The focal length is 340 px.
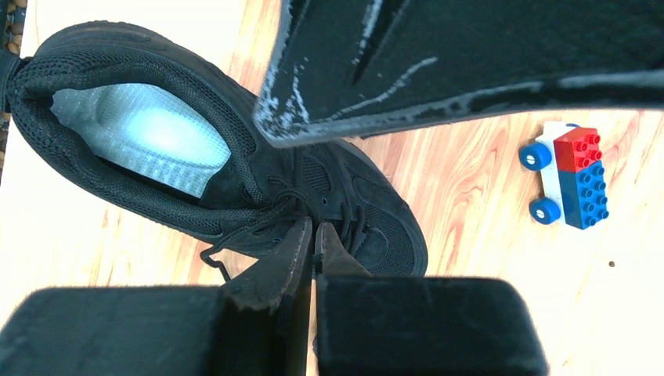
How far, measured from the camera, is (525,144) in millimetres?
343

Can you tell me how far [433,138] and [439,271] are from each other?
5.38 inches

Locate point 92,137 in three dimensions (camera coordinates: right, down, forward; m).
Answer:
(-0.119, -0.024, 0.168)

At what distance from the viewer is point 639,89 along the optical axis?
0.038 metres

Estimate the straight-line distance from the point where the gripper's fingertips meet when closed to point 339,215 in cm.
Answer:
5.4

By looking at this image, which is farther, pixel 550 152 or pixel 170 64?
pixel 550 152

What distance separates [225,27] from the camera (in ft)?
0.759

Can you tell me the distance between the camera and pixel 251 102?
0.565 feet

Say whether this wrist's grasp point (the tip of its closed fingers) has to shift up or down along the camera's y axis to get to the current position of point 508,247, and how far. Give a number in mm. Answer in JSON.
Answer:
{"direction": "down", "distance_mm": 49}

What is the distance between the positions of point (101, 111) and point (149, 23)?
0.081 m

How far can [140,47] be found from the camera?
0.138 meters

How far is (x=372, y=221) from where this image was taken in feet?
0.727

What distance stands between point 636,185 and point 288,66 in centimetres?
52.1

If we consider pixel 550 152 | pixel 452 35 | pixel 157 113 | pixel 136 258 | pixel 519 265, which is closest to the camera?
pixel 452 35

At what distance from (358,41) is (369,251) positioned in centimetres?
17.4

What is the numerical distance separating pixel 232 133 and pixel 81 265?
0.564 ft

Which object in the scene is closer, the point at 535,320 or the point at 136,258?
the point at 136,258

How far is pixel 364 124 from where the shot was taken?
6.8cm

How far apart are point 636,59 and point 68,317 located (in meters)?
0.066

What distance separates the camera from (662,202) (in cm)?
44.2

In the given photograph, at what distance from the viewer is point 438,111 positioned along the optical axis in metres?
0.056

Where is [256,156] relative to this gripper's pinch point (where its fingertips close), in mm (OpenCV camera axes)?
(-28, -32, 8)

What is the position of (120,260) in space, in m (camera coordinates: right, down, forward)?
(-0.151, 0.054, 0.241)

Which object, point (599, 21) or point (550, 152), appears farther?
point (550, 152)

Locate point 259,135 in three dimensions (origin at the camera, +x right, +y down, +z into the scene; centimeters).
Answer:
(-3.3, -2.4, 16.2)

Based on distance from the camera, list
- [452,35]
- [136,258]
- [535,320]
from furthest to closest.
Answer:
1. [535,320]
2. [136,258]
3. [452,35]

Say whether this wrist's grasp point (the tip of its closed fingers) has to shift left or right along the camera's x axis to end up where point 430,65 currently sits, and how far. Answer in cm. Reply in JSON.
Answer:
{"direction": "right", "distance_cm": 2.3}
